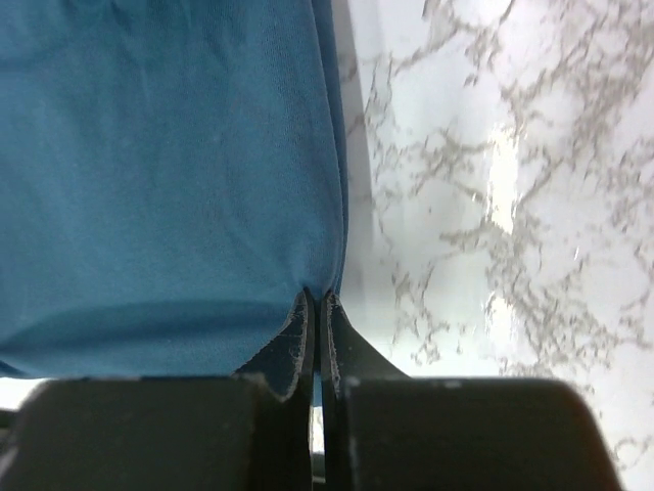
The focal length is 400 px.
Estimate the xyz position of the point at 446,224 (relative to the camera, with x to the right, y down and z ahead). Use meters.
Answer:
(0.046, -0.008, 0.150)

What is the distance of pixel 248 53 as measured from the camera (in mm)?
139

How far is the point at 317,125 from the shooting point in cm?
14.1

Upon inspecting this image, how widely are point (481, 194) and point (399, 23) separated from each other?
65 mm

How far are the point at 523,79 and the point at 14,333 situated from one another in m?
0.258

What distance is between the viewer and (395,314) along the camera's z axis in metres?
0.167

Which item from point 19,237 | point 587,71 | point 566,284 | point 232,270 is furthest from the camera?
point 19,237

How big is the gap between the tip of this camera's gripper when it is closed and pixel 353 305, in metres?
0.026

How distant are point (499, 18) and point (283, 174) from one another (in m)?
0.087

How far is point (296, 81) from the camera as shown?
0.138m

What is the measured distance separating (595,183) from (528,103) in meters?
0.035

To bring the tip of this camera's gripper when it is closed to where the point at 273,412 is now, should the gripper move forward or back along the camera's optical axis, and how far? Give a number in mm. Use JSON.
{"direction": "back", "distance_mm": 107}

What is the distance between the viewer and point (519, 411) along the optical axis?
32mm

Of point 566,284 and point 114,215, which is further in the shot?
point 114,215

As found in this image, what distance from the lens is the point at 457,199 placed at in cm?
14.6

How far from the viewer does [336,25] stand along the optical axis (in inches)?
5.44

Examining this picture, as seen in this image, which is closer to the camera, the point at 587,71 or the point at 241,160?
the point at 587,71

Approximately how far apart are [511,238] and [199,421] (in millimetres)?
139

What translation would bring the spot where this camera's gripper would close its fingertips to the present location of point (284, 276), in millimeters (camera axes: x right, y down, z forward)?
(-14, -9, 12)

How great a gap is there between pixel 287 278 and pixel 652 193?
13.0 cm

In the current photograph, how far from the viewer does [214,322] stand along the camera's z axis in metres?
0.176

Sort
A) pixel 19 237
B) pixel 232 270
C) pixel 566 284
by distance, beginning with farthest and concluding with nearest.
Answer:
pixel 19 237, pixel 232 270, pixel 566 284

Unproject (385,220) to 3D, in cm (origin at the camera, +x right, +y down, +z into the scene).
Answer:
(2.4, -1.0, 15.5)

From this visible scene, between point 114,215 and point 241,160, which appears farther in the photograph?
point 114,215

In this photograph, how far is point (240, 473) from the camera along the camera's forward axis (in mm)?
30

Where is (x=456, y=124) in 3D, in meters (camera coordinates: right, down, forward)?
(0.046, -0.043, 0.138)

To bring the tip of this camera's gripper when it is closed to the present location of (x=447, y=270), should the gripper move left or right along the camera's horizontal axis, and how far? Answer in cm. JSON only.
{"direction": "right", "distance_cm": 4.9}
